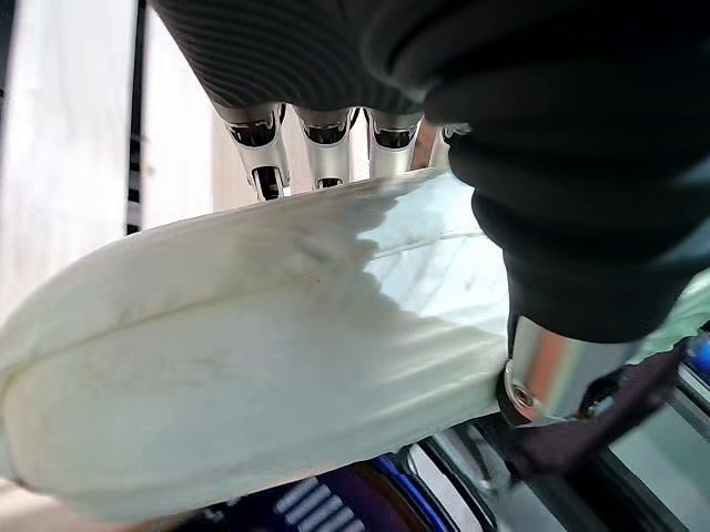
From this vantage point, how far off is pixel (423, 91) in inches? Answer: 2.2
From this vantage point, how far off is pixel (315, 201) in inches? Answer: 4.4
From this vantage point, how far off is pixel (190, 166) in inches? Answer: 10.1
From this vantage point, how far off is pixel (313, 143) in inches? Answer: 5.3
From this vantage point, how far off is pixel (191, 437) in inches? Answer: 4.0
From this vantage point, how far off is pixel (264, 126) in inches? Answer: 4.5
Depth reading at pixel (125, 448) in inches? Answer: 4.0
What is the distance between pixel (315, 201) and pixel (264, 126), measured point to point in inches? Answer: 1.2
